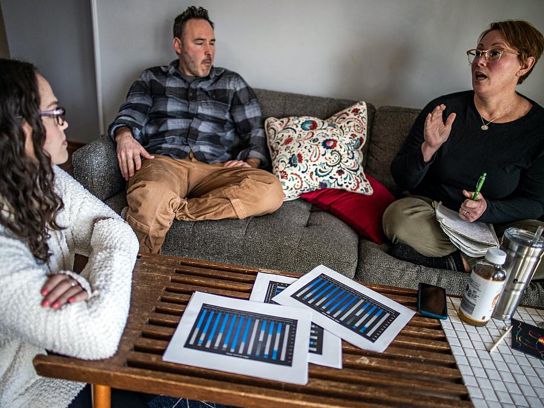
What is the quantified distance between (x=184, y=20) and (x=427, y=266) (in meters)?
1.70

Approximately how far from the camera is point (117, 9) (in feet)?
8.36

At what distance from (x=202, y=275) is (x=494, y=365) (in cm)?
76

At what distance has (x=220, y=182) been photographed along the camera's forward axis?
6.61 feet

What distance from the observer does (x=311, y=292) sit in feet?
3.68

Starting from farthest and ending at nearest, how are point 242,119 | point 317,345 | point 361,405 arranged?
1. point 242,119
2. point 317,345
3. point 361,405

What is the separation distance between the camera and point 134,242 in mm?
1133

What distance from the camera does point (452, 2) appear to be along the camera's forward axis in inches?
86.7

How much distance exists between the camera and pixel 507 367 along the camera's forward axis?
3.18 feet

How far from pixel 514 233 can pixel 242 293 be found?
2.43ft

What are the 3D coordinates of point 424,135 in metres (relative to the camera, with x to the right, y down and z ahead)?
(0.66, -0.30, 1.80)

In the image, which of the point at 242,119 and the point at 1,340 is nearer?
the point at 1,340

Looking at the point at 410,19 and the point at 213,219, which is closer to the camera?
the point at 213,219

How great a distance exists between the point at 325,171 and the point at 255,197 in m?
0.41

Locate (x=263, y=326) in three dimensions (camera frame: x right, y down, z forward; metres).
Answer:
(-0.02, 0.28, 0.96)

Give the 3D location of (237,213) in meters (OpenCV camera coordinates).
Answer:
(-0.15, 0.04, 1.79)

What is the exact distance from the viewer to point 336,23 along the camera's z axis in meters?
2.35

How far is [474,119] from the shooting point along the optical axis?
181 cm

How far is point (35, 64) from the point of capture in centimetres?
303

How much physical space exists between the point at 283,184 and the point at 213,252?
1.64 ft

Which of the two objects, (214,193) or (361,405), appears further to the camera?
(214,193)

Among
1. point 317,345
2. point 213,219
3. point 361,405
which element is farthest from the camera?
point 213,219

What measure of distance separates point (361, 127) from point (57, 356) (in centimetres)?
178
